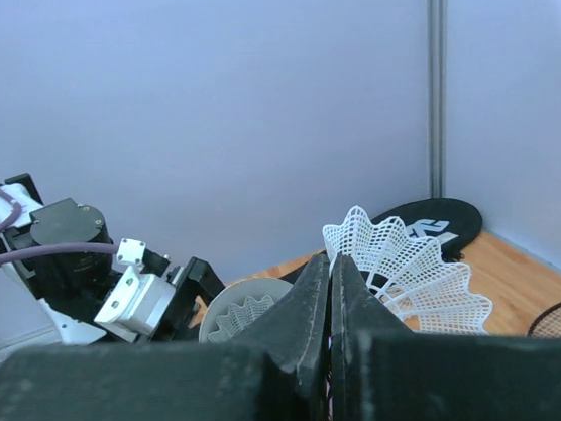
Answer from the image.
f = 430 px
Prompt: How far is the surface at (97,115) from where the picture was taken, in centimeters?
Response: 77.0cm.

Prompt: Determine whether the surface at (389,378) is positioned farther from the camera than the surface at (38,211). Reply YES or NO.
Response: NO.

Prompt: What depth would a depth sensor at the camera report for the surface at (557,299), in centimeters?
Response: 69.0cm.

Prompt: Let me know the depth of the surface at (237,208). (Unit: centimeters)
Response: 92.0cm.

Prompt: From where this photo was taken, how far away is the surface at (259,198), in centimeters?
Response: 92.7cm.

